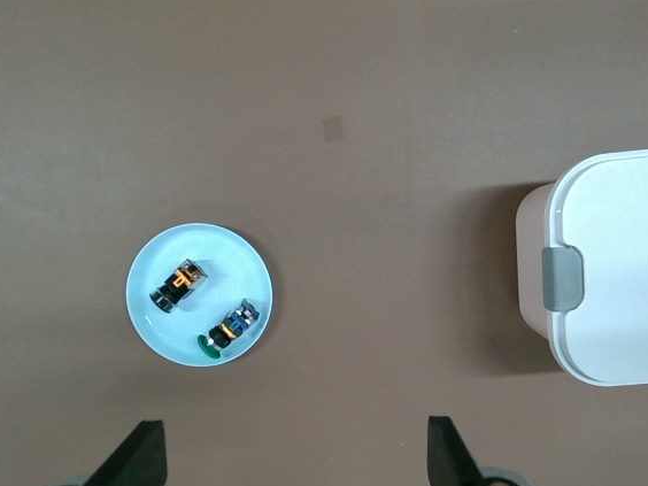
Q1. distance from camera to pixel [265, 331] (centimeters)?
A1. Close to 58.7 centimetres.

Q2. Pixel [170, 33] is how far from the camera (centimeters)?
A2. Its depth is about 56.6 centimetres.

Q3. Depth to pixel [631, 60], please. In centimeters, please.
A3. Maybe 57.6 centimetres.

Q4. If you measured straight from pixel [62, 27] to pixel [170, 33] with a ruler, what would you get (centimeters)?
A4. approx 13.4 centimetres

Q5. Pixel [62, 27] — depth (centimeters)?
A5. 56.3 centimetres or so.

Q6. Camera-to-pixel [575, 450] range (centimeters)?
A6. Somewhere near 60.1 centimetres.

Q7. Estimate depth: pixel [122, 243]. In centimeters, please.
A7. That's 57.8 centimetres.

